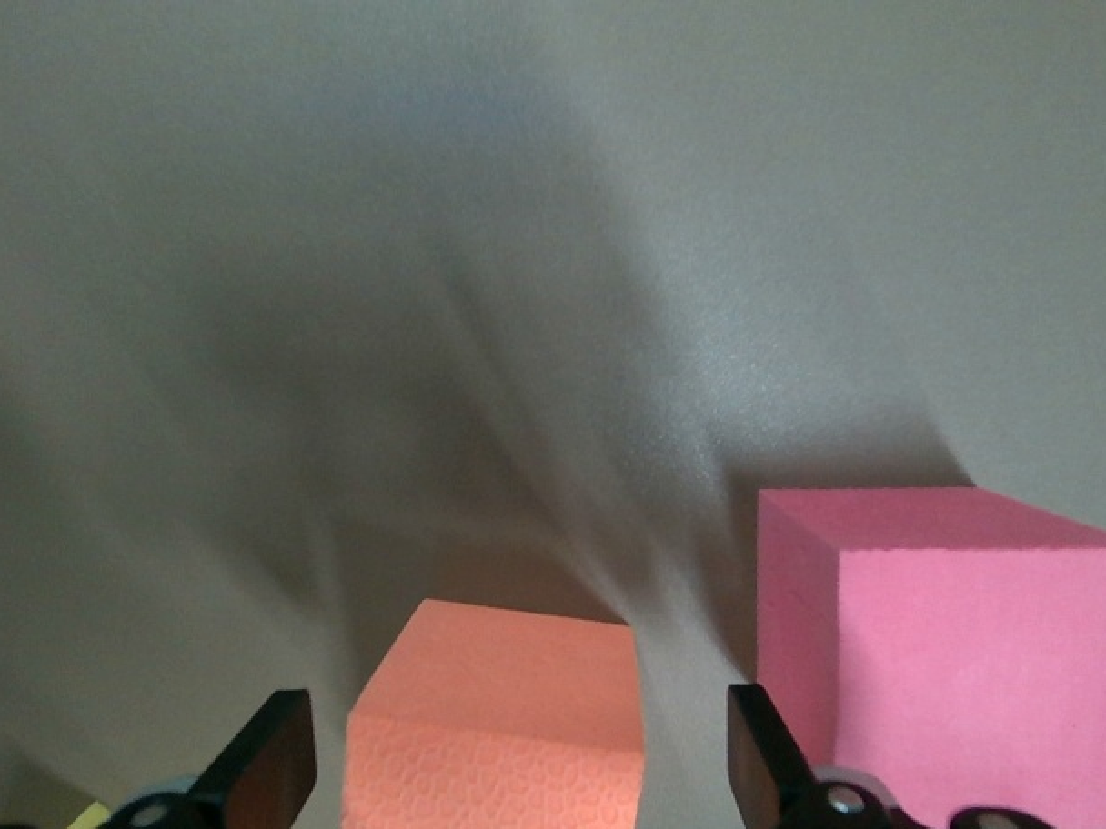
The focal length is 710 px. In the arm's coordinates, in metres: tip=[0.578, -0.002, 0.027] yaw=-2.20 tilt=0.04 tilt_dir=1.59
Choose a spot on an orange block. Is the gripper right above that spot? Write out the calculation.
Orange block: at (499, 726)
Where the gripper would land: (522, 695)
Offset right in the image: about -0.002 m
Offset up in the image: about 0.007 m (as if seen from straight overhead; perspective puts the point's pixel below the landing spot)
Image right, in the arm's axes = (cos(yaw), sin(yaw)) = (cos(-2.20), sin(-2.20)) = (-0.589, -0.808)
Image up, in the arm's axes = (-sin(yaw), cos(yaw)) = (0.808, -0.589)
Move = offset right * image right + offset up * image up = -0.002 * (-0.589, -0.808) + 0.007 * (0.808, -0.589) = (0.007, -0.003) m
New position = tip + move = (0.578, -0.002) + (0.007, -0.003) = (0.585, -0.005) m
Length of the move = sqrt(0.007^2 + (-0.003)^2) = 0.008 m
Lined up (within 0.02 m)? 0.008 < 0.02, so yes
